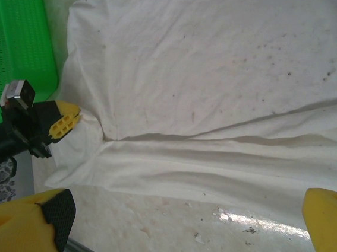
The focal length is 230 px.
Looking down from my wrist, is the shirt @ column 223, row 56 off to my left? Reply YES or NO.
NO.
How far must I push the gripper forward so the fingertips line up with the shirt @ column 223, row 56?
About 19.2 cm.
